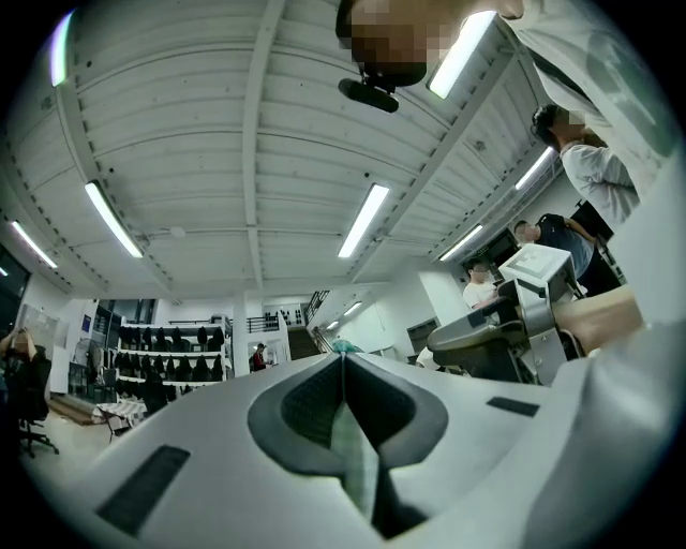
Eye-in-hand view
How much distance separates the camera from the surface at (227, 349)? A rough figure will do.
Answer: 2.2 metres
Could you work out the distance between the surface at (418, 257) and the surface at (227, 349)? A rough figure will do.
Answer: 4.5 metres
Is the surface at (418, 257) more in the foreground than the surface at (219, 320)? True or false?
Answer: false
What's the spatial distance between the surface at (452, 295) and the surface at (225, 287)? A rough figure will do.
Answer: 5.2 metres
The surface at (452, 295) or the surface at (225, 287), which one's closer?
Answer: the surface at (225, 287)
Can you tell if the surface at (422, 232) is more than 6.6 metres away from the camera? True or false?
Answer: false
Estimate the real-world distance between the surface at (409, 258) and the surface at (422, 232). A rough figure will do.
Answer: 0.8 metres
camera to the surface at (409, 258) distance pls
A rough figure will do.
Answer: 3.7 metres
